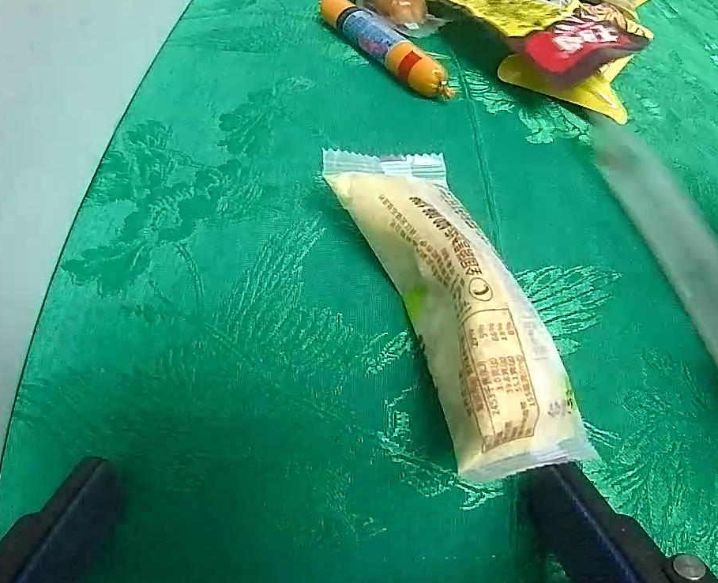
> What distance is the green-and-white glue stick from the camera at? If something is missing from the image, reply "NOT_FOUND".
NOT_FOUND
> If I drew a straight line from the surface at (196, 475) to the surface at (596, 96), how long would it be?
approx 21.7 cm
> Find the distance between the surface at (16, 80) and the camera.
10.4 cm or so.
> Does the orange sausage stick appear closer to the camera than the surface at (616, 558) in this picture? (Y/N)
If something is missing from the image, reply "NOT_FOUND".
N
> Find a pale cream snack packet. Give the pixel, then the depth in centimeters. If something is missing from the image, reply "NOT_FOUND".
(453, 317), 11.8 cm
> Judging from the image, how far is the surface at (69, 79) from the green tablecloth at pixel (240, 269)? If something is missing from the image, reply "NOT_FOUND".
About 9.2 cm.
